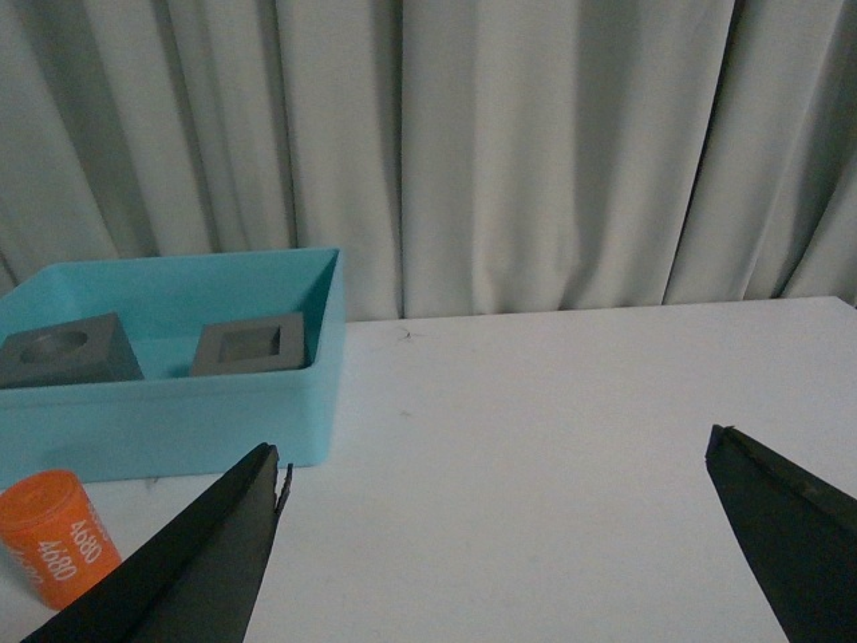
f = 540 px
What is the Euclidean distance from the gripper fingertips to the orange cylinder? I need it in meters.
Answer: 0.33 m
